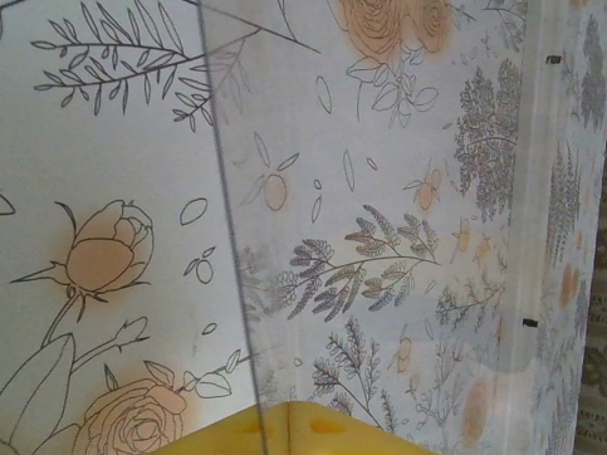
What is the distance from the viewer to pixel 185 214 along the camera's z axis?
0.338 ft

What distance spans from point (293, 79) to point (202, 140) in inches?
1.37

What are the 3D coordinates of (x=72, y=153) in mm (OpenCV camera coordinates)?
(-40, -13, 83)

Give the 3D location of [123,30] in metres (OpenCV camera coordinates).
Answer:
(-0.033, -0.036, 0.089)

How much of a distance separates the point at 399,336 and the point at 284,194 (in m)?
0.087

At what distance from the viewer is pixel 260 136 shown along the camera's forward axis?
4.71 inches

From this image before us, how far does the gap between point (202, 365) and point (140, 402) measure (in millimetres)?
17

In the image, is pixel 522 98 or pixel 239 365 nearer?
pixel 239 365

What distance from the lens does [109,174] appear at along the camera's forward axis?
0.291ft

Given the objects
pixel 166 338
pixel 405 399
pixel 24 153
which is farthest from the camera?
pixel 405 399

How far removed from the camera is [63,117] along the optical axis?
8.1 centimetres

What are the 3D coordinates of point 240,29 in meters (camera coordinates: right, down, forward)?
(-0.014, -0.045, 0.112)

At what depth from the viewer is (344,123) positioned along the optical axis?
148 millimetres

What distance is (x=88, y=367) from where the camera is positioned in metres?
0.088

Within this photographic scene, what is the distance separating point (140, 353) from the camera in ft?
0.316

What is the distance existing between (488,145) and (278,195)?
0.517 feet

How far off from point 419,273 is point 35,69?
15.5cm

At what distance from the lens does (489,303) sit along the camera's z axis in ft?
0.882

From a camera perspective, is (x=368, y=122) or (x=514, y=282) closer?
(x=368, y=122)

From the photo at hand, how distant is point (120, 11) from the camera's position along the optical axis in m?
0.088

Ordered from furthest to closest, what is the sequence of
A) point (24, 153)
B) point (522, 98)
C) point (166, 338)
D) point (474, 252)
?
point (522, 98)
point (474, 252)
point (166, 338)
point (24, 153)

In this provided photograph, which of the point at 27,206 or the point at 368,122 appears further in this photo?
the point at 368,122

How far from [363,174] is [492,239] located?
13.5 cm
